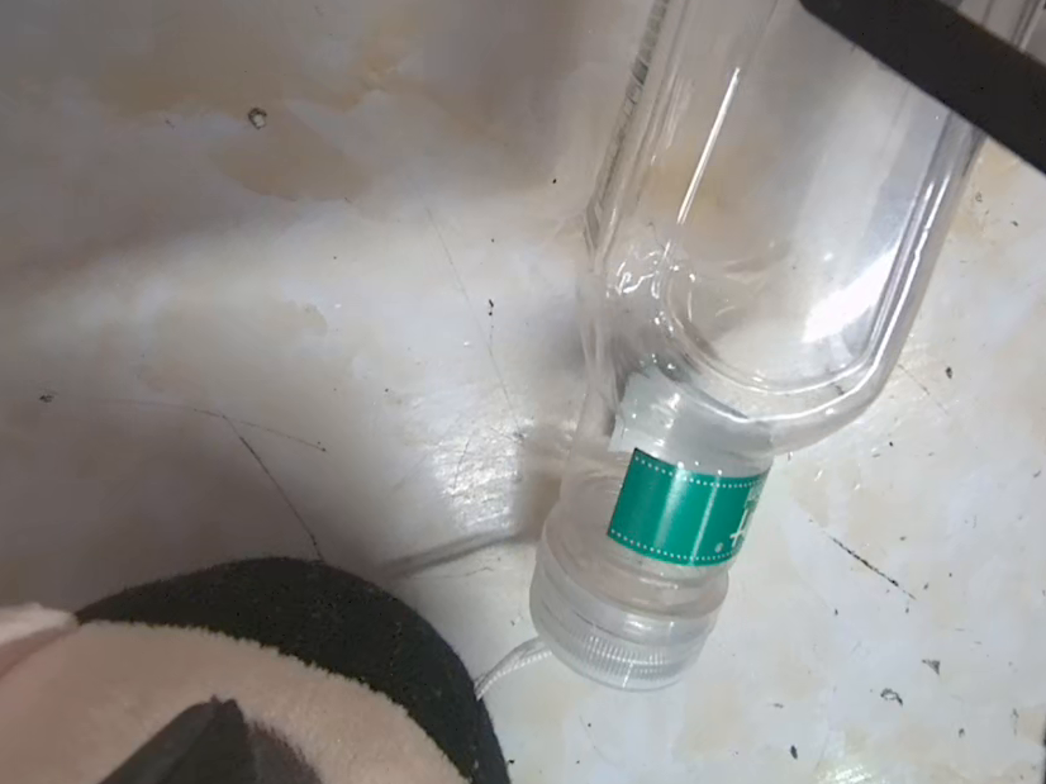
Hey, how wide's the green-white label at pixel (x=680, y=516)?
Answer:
around 16 millimetres
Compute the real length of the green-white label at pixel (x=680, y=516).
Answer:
around 24 millimetres
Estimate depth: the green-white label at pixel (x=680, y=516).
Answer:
around 151 millimetres
